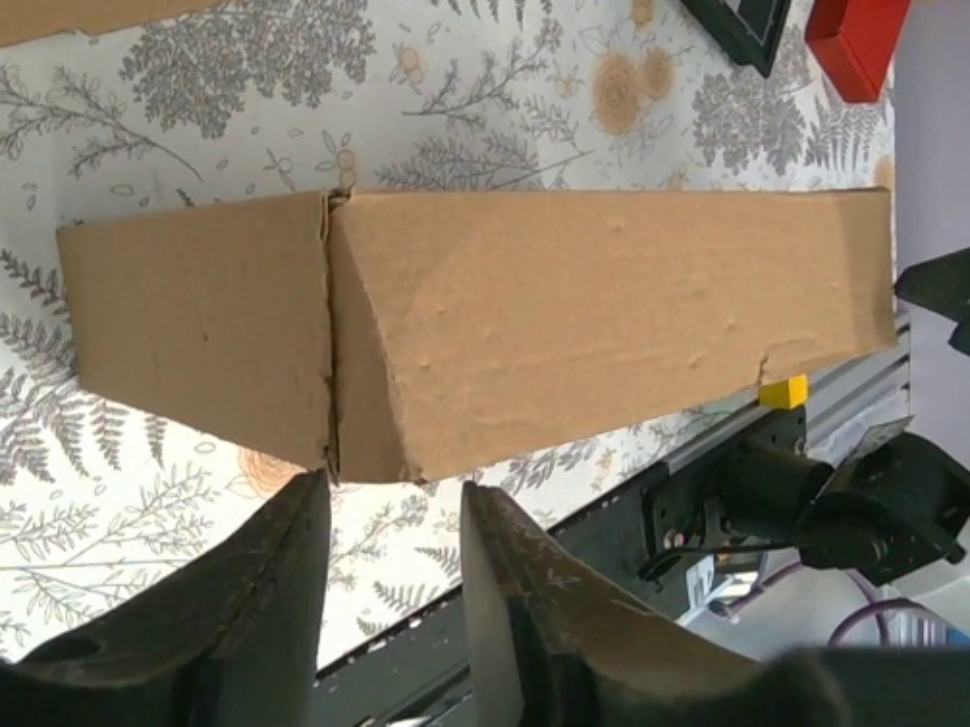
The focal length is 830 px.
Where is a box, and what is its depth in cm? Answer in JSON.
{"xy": [400, 336], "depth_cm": 15.6}
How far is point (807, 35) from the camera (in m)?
0.598
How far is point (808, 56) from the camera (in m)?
0.605
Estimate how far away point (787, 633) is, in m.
0.692
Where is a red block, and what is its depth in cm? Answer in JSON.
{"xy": [855, 27], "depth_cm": 59.6}
